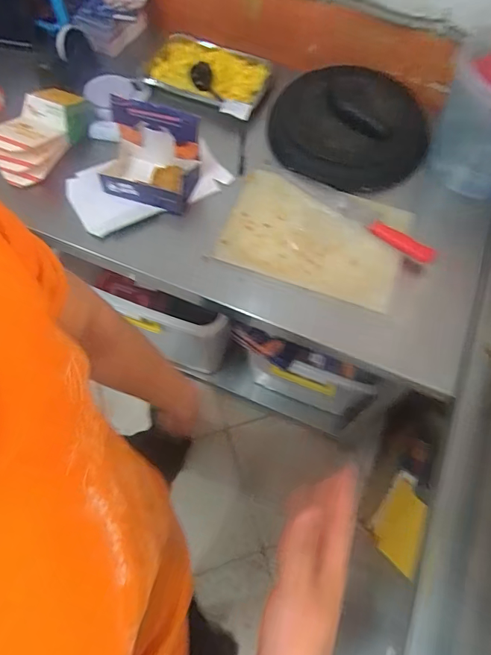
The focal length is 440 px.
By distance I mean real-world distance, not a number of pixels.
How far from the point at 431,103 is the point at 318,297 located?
0.602 m

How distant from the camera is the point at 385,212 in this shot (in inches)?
35.78

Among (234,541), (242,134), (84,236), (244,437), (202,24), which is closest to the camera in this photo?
(84,236)

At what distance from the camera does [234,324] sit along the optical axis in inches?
42.42

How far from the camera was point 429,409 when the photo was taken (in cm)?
118.2

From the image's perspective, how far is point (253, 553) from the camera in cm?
137.3

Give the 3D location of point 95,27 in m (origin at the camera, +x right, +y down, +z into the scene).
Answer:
(-0.368, -0.735, 1.083)

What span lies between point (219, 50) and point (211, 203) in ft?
1.488

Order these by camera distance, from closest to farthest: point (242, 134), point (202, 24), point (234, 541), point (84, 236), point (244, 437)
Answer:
point (84, 236), point (242, 134), point (202, 24), point (234, 541), point (244, 437)

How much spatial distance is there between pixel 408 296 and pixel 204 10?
956mm

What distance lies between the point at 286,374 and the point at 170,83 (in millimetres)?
779

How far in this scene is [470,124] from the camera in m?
0.826

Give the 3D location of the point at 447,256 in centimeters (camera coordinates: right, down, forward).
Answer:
(46.9, -16.6, 102.9)

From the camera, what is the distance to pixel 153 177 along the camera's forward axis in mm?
924

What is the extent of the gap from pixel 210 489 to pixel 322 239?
956 mm

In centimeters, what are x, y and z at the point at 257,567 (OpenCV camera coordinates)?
(3.6, 73.7, 136.0)

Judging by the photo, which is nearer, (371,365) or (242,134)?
(371,365)

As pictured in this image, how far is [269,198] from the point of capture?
0.914 metres

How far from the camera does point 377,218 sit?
2.982 feet

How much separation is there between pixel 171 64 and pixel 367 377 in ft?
2.931

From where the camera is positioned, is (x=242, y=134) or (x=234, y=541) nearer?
(x=242, y=134)

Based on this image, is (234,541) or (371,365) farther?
(234,541)

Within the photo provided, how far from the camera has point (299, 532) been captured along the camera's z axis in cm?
33.9
